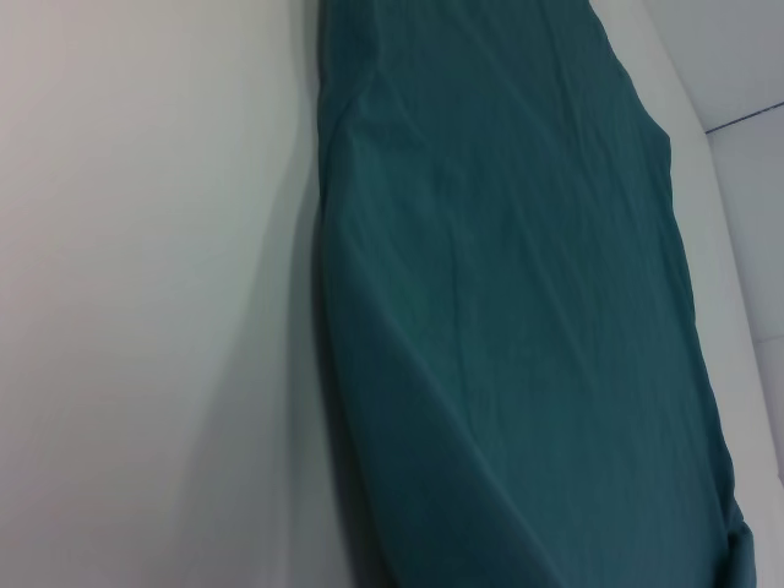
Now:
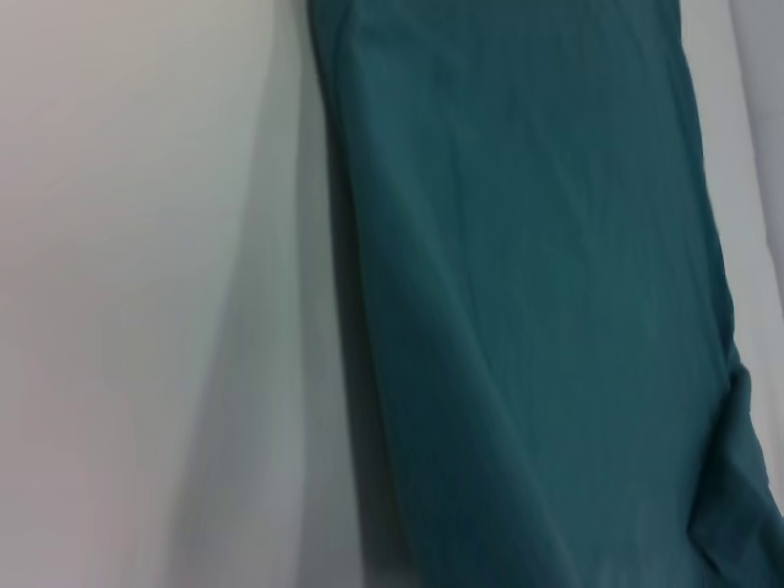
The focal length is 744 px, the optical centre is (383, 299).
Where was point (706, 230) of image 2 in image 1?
[721, 475]
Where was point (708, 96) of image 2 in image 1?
[713, 325]
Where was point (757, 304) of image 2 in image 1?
[775, 546]
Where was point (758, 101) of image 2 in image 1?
[761, 325]
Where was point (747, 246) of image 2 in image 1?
[761, 482]
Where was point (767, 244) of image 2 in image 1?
[780, 474]
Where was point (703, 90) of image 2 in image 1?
[708, 320]
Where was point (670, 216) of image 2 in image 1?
[685, 462]
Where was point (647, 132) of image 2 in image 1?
[657, 374]
